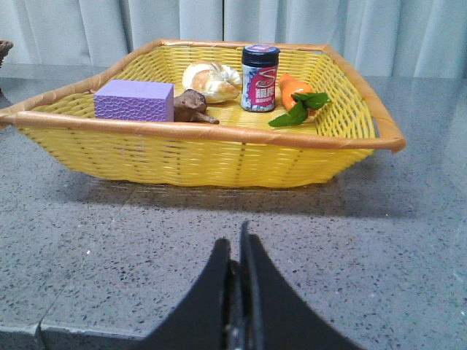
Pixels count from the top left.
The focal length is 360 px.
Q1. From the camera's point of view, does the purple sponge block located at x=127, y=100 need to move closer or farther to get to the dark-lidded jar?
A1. farther

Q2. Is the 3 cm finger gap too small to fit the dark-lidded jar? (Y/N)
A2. Y

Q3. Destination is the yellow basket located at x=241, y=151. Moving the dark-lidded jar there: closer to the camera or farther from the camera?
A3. closer

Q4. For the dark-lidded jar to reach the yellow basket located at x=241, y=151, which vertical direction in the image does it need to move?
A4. down

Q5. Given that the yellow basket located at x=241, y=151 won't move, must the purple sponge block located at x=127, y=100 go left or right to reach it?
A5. right

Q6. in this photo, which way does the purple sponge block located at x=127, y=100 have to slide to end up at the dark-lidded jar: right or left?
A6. right

